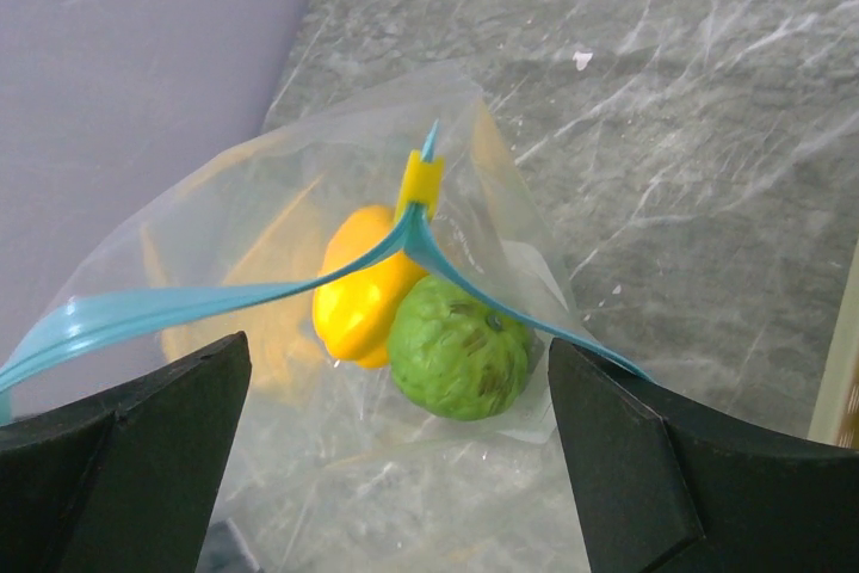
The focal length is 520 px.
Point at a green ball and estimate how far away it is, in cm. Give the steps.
Position in the image: (457, 345)
Opposite edges: (393, 320), (519, 393)
Size in the image = sqrt((519 - 393)^2 + (393 - 320)^2) = 146 px
True size: about 7.2 cm
Distance from the camera = focal length * true size / size in the image = 520 * 7.2 / 146 = 25.6 cm
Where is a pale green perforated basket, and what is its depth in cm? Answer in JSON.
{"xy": [847, 405], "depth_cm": 14.1}
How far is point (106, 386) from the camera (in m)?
0.56
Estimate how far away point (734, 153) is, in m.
0.24
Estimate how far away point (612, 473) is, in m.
0.10
